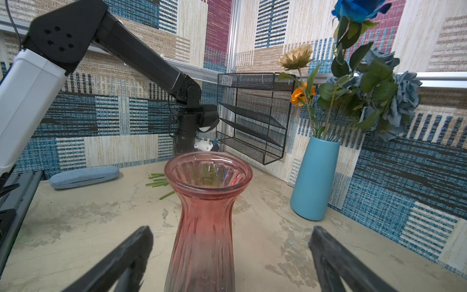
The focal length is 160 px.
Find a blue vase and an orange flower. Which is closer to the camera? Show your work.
Blue vase: pixel (315, 177), depth ~ 43.7 cm
Orange flower: pixel (297, 98), depth ~ 51.2 cm
Depths: 43.7 < 51.2
Closer: blue vase
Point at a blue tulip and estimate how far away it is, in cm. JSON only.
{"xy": [360, 10], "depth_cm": 22.3}
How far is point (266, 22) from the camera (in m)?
0.70
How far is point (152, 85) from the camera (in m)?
0.69
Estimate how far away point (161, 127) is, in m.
0.76
